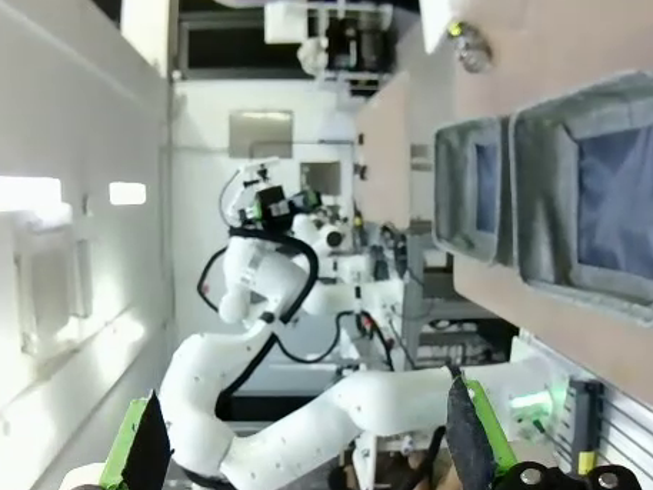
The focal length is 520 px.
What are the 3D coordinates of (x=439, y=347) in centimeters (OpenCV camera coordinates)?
(54.1, 48.2, 242.1)

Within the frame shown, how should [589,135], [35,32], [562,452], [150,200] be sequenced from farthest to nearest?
[150,200], [35,32], [562,452], [589,135]

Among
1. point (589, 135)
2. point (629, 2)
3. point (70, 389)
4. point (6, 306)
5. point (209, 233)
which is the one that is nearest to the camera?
point (629, 2)

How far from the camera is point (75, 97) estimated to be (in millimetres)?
3329

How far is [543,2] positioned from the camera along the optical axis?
66.5cm

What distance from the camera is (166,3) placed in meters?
4.78

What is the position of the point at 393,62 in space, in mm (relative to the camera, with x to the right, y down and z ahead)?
(711, -1871, 5136)

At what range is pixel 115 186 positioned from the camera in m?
4.14

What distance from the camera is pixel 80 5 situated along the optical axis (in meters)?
3.29

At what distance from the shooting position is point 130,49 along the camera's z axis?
4458 mm

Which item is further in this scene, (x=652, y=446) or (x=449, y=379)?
(x=449, y=379)

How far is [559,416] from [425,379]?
268 mm

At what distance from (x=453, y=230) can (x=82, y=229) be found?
3.14m

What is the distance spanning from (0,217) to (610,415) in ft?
8.93

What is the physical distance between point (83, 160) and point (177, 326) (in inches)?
108.25

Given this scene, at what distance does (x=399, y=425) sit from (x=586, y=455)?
0.33 m

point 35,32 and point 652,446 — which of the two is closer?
point 652,446

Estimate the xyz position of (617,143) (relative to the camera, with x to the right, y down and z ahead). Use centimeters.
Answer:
(33.2, -11.6, 52.4)

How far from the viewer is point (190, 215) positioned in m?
5.68

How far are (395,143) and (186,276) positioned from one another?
13.594ft

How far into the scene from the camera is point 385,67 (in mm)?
5131

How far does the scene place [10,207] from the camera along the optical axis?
2.46 metres
